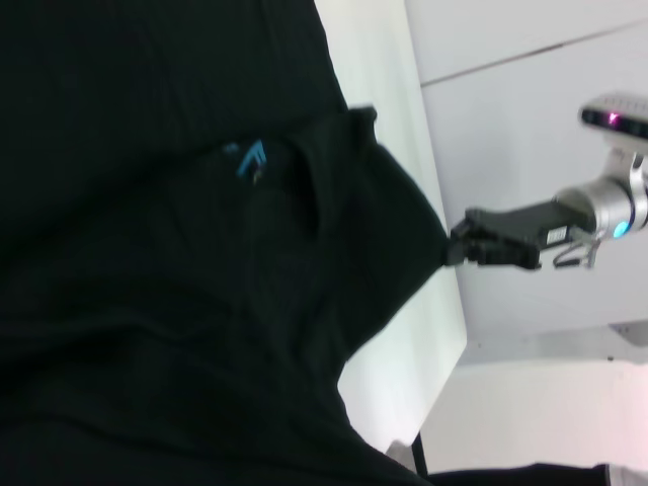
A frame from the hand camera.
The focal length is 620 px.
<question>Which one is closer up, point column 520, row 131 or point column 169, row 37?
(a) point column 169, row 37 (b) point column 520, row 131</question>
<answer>a</answer>
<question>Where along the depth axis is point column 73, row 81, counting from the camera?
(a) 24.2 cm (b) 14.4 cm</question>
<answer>a</answer>
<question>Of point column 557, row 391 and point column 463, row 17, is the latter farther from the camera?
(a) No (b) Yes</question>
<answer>a</answer>
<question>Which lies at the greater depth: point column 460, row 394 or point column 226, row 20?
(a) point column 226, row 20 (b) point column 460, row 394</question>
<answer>b</answer>
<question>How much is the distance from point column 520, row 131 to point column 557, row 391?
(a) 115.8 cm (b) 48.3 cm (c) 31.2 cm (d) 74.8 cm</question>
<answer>b</answer>
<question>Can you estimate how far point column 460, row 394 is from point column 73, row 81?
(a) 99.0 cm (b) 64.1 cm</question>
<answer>a</answer>
